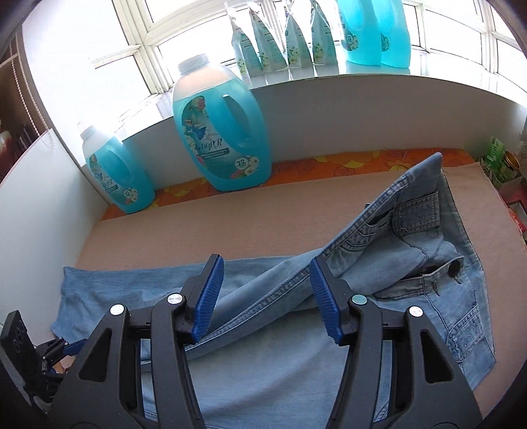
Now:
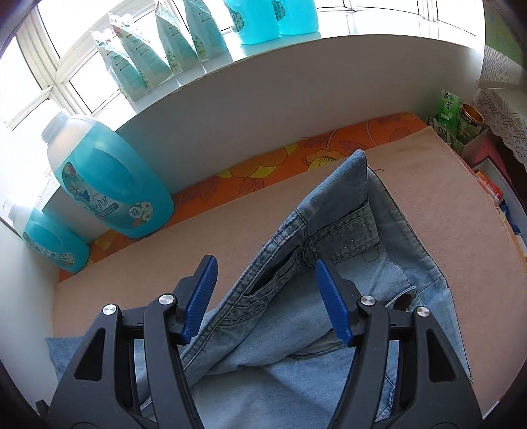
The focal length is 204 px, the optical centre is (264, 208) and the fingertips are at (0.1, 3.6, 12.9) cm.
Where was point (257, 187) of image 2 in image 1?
[349, 173]
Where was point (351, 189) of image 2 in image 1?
[431, 176]
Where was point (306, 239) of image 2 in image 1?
[397, 205]
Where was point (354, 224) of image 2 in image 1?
[427, 204]
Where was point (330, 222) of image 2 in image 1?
[413, 197]
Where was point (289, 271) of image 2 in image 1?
[383, 225]
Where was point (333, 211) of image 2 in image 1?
[418, 188]
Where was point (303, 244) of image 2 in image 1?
[395, 208]
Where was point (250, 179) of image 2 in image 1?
[344, 167]
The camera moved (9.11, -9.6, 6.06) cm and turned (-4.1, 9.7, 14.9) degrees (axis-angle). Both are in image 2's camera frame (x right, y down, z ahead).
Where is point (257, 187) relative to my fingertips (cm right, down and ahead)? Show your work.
Same point in image 1: (349, 173)
Lens distortion: too large to triangulate
Estimated depth ≈ 33.6 cm
Right of the camera = (x − centre x) × depth ÷ focal length = (257 − 264) × 33.6 ÷ 204 = -1.2 cm
Down from the camera = (y − centre y) × depth ÷ focal length = (187 − 208) × 33.6 ÷ 204 = -3.5 cm
Offset = (right, down, depth) − fingertips = (-1.2, -3.5, 33.6) − (0.1, 3.6, 12.9) = (-1.3, -7.1, 20.7) cm
Is that point where the fingertips would close? no
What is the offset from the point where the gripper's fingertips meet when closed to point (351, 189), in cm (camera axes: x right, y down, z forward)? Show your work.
Same point in image 1: (431, 176)
Lens distortion: too large to triangulate
Estimated depth ≈ 18.2 cm
Right of the camera ≈ 8.4 cm
Down from the camera ≈ -1.8 cm
Offset = (right, down, depth) − fingertips = (8.4, -1.8, 18.2) − (0.1, 3.6, 12.9) = (8.3, -5.4, 5.3) cm
Is that point where the fingertips would close? no
